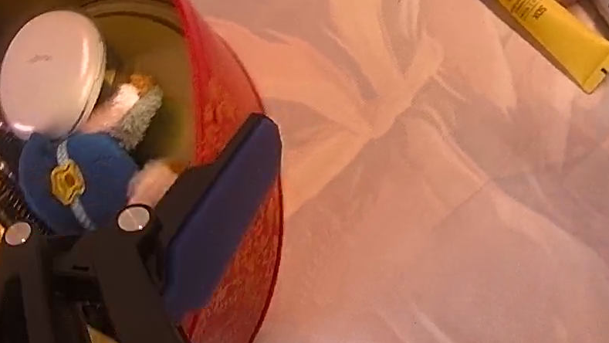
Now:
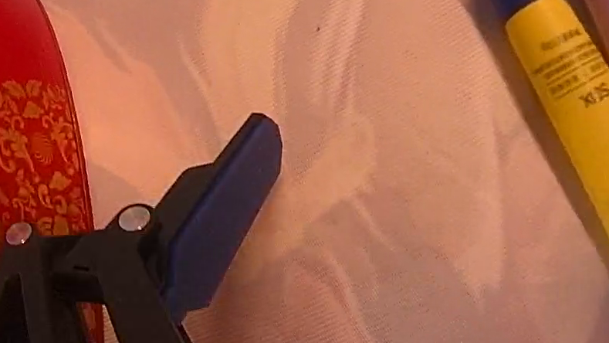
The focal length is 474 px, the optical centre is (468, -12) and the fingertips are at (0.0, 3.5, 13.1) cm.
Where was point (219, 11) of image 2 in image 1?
[340, 3]
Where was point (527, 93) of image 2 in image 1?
[509, 17]
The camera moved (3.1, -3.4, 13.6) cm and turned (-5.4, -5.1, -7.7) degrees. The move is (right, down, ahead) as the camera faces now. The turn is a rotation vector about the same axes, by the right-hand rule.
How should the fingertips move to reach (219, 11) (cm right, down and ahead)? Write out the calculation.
Match in image 1: (340, 3)
Lens distortion: too large to triangulate
Depth ≈ 13.8 cm
Right of the camera ≈ -8.0 cm
Down from the camera ≈ 0.8 cm
From the fingertips = (right, down, depth) - fingertips = (-8.0, 0.8, 13.8) - (0.0, 3.5, 13.1) = (-8.0, -2.7, 0.7) cm
Is that point where the fingertips would close? no
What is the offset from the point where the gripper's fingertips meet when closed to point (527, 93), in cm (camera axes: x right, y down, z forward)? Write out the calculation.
Match in image 1: (509, 17)
Lens distortion: small
With the camera's turn undone = (509, 17) rotated by (5.4, 5.1, 7.7) degrees = (550, -19)
Shift in y = -19 - 93 = -112 px
Pixels from centre = -19 - (-12) = -7 px
Depth = (focal length · move down - pixels from centre · move ahead) / shift = (474 · (-3.4) - (-7) · 13.6) / (-112) = (-1611.6 - (-95.2)) / (-112) = -1516.4 / (-112) = 13.5 cm
Right of the camera = (x - centre x) · depth / focal length = (527 - 468) · 13.5 / 474 = 1.7 cm
Down from the camera = (y - centre y) · depth / focal length = (93 - (-12)) · 13.5 / 474 = 3.0 cm
From the fingertips = (right, down, depth) - fingertips = (1.7, 3.0, 13.5) - (0.0, 3.5, 13.1) = (1.7, -0.5, 0.4) cm
Is that point where the fingertips would close? maybe
